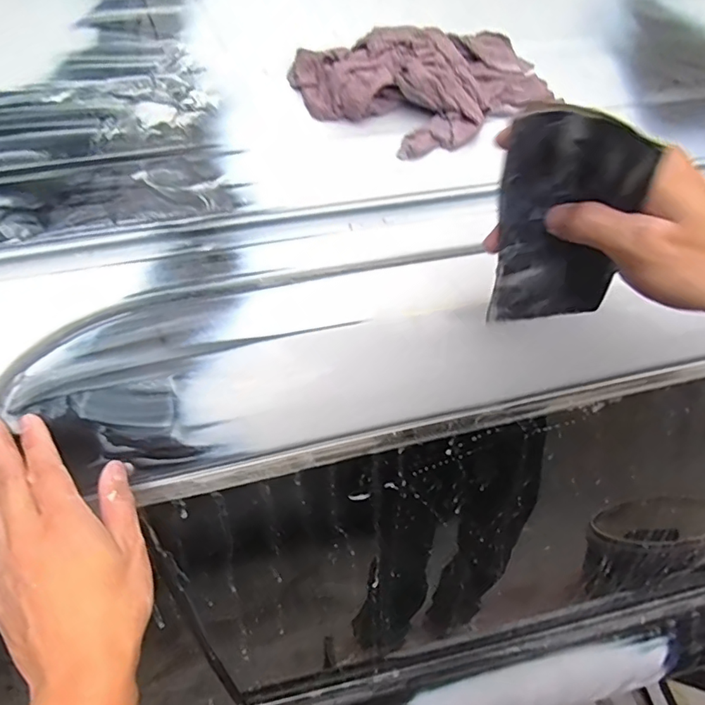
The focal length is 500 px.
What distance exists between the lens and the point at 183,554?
412mm

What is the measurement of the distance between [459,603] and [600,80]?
0.574 m

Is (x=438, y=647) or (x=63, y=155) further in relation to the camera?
(x=438, y=647)

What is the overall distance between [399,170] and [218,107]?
182 mm

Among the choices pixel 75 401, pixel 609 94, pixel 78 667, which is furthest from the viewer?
pixel 609 94

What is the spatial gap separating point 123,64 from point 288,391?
0.384m

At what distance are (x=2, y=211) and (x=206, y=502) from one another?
0.912ft

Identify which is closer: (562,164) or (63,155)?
(562,164)

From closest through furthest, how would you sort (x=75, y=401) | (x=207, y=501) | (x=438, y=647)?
(x=75, y=401), (x=207, y=501), (x=438, y=647)

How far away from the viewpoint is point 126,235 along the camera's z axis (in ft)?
1.292

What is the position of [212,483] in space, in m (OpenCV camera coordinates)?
(-0.106, 0.098, 0.375)

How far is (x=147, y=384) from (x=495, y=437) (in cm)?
27.8

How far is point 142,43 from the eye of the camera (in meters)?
0.512

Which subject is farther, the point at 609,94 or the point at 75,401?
the point at 609,94

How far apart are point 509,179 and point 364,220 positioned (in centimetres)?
17.3

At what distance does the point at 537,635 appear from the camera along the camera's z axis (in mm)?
698

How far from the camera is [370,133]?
0.456 metres

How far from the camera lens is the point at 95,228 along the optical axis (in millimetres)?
393

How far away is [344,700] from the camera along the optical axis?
2.139ft

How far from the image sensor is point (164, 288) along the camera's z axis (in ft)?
1.194

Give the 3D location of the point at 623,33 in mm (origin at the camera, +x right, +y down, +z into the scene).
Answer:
(300, -353, 552)

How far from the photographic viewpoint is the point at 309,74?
476 millimetres

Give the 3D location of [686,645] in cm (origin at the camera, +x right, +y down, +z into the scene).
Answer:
(52.7, 46.3, 78.6)
